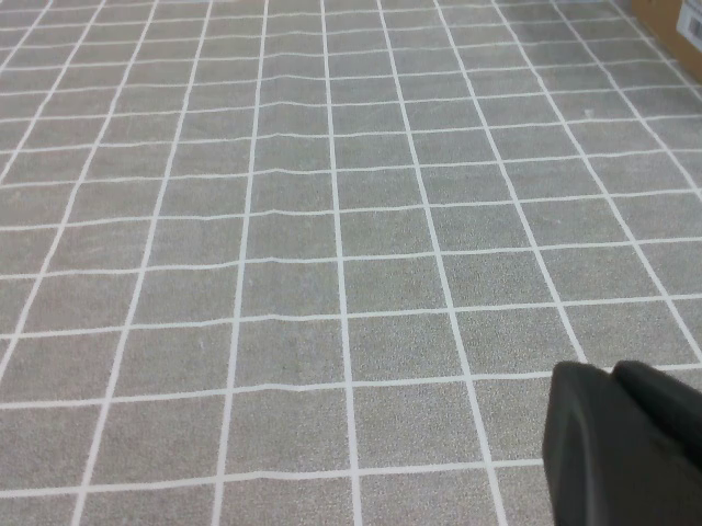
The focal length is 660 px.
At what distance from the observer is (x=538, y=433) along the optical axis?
0.220 meters

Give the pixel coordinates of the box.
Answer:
[674, 16]

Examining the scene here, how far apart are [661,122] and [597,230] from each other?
0.105 metres

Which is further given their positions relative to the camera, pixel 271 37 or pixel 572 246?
pixel 271 37

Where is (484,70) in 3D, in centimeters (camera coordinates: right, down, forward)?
(8.5, -12.5, 41.3)

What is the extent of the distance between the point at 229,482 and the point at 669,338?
6.50 inches

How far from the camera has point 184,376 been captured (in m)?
0.246

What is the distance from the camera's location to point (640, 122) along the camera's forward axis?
357 millimetres

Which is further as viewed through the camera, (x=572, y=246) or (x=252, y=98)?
(x=252, y=98)

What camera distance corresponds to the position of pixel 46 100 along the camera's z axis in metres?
0.418

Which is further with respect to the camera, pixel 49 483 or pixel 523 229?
pixel 523 229

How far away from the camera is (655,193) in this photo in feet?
1.019

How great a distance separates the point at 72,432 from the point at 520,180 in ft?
0.745

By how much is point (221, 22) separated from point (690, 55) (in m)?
0.318

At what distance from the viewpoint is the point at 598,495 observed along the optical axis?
7.1cm

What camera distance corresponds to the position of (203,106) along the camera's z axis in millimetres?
402

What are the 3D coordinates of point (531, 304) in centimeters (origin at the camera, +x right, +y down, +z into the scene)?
(7.3, 1.3, 26.3)

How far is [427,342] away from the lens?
25.1 centimetres
